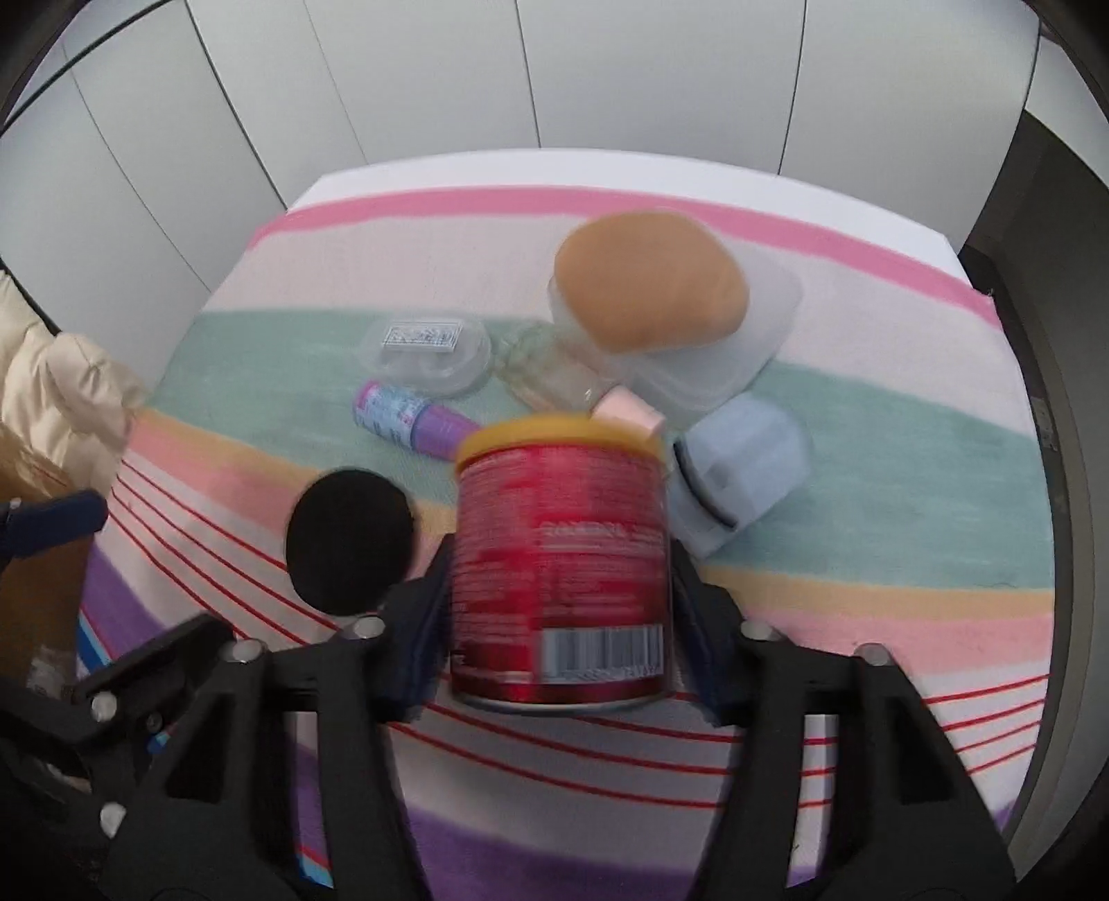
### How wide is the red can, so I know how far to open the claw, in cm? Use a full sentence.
Edge to edge, the red can spans 4.8 cm.

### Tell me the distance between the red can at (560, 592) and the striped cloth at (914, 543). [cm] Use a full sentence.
The distance separating the red can at (560, 592) and the striped cloth at (914, 543) is roughly 13.9 cm.

